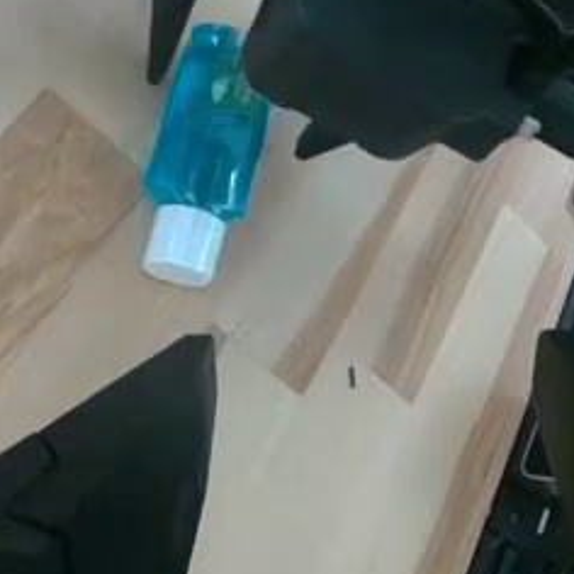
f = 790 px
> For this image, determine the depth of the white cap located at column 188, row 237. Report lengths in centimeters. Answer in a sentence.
Looking through the camera, the white cap located at column 188, row 237 is about 24.8 centimeters away.
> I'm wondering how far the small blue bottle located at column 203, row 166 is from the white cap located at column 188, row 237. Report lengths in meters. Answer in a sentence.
Between the white cap located at column 188, row 237 and the small blue bottle located at column 203, row 166, the distance is 0.023 meters.
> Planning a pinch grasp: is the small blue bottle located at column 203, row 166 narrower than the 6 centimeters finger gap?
Yes
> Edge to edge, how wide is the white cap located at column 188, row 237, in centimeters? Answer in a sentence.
The breadth of the white cap located at column 188, row 237 is about 2.2 centimeters.
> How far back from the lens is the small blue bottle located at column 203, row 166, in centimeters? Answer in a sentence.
From the lens, the small blue bottle located at column 203, row 166 is about 25.0 centimeters away.
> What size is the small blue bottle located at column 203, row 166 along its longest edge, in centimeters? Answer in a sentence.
Lengthwise, the small blue bottle located at column 203, row 166 comes in at around 8.6 centimeters.
